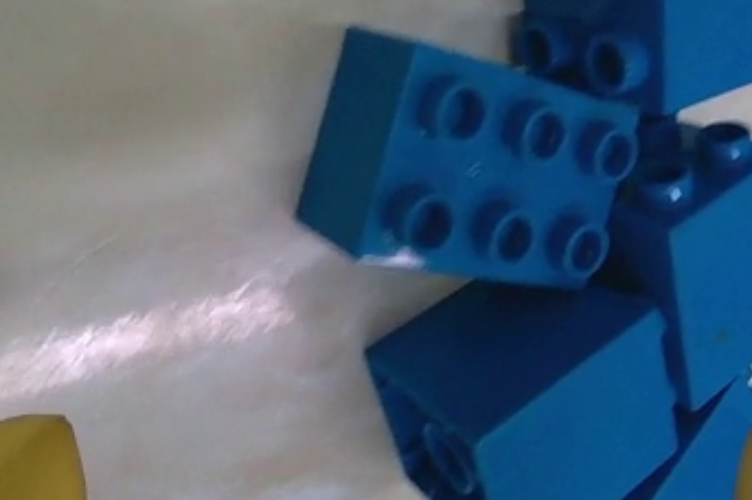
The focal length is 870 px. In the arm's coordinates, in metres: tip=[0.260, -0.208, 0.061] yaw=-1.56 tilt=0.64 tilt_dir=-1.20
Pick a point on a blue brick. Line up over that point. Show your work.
Blue brick: pixel (527, 395)
Where the gripper would land: (229, 311)
Offset right in the image ~ 0.034 m
Offset up in the image ~ -0.010 m
Image right, in the arm's axes = (cos(yaw), sin(yaw)) = (cos(-1.56), sin(-1.56)) = (0.011, -1.000)
Image up, in the arm's axes = (-sin(yaw), cos(yaw)) = (1.000, 0.011)
Move = offset right * image right + offset up * image up = 0.034 * (0.011, -1.000) + (-0.010) * (1.000, 0.011) = (-0.010, -0.034) m
Goal = tip + move = (0.260, -0.208) + (-0.010, -0.034) = (0.250, -0.242) m
Distance to move = sqrt((-0.010)**2 + (-0.034)**2) = 0.035 m
Lined up before moving (within 0.02 m)? 0.035 >= 0.02, so no
